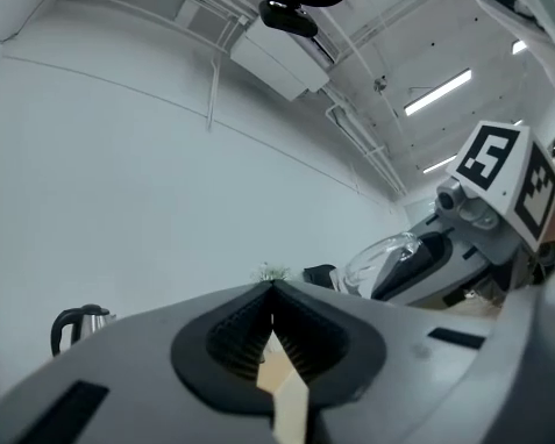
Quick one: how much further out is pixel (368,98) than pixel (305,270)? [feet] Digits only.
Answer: 3.9
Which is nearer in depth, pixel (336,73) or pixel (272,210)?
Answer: pixel (272,210)
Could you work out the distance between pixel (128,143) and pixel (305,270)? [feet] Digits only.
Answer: 4.3
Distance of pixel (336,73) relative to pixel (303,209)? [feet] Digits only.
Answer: 7.3
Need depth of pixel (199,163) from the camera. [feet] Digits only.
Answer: 2.9
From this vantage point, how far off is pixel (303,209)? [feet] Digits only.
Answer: 4.8
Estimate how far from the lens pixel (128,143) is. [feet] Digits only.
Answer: 2.1
